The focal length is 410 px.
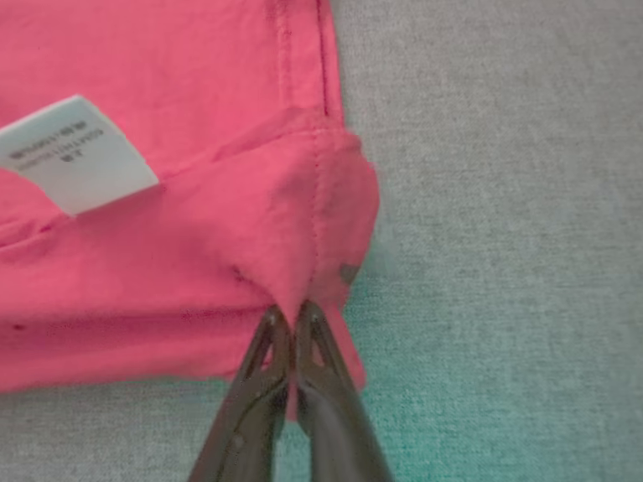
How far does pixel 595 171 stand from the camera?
0.148 m

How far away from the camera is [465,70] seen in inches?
6.67

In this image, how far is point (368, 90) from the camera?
0.165m

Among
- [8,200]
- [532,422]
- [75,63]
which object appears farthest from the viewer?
[75,63]

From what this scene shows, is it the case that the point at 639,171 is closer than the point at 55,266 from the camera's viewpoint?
No

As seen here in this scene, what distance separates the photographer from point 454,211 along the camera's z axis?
142 millimetres

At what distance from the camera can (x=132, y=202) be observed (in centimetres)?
12.6

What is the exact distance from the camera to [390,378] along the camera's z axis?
0.398 feet

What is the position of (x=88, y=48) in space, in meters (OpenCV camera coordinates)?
(-0.100, -0.083, 0.176)

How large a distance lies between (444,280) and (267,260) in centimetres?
6.0

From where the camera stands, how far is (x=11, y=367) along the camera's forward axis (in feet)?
0.392

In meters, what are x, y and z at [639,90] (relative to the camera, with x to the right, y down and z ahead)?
(0.117, -0.055, 0.165)

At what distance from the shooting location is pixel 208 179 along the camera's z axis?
123 mm

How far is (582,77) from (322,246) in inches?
5.06

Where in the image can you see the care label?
(68, 157)

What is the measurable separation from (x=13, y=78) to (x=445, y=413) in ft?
0.677

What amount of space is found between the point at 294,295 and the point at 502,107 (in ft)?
0.372

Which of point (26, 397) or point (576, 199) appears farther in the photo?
point (576, 199)
